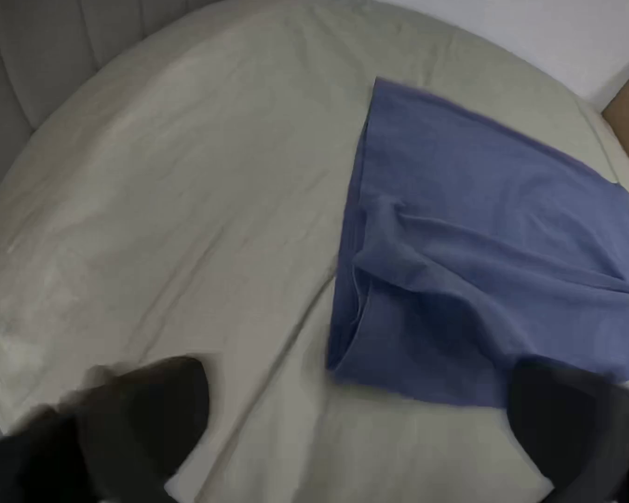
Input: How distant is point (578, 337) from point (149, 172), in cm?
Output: The straight-line distance between point (149, 172) and point (578, 337) is 41.8 centimeters.
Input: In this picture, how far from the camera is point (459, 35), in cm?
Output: The distance between the camera and point (459, 35) comes out to 50.7 centimeters.
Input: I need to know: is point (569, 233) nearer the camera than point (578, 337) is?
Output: no
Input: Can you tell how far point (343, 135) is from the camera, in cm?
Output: As far as I can tell, point (343, 135) is 23.9 centimeters from the camera.
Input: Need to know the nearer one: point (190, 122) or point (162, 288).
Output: Between point (190, 122) and point (162, 288), the lens is nearest to point (162, 288).
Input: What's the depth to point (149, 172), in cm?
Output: Point (149, 172) is at a depth of 20.7 centimeters.
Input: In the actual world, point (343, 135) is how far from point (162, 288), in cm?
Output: Measured point to point, point (343, 135) and point (162, 288) are 20.5 centimeters apart.
